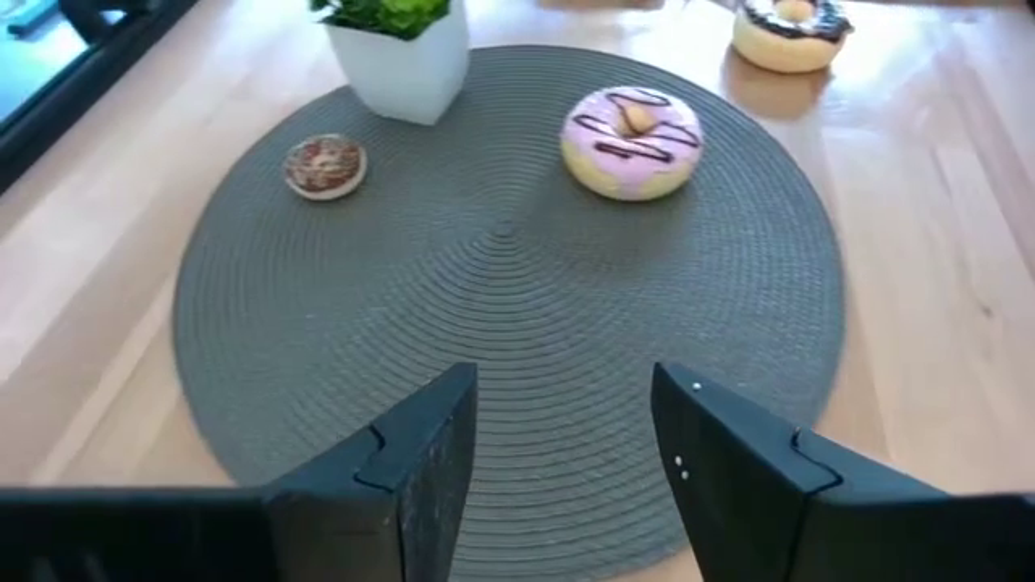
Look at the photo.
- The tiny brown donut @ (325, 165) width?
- 2.0in
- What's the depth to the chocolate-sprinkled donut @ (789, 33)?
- 14.9in
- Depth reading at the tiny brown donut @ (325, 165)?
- 12.5in
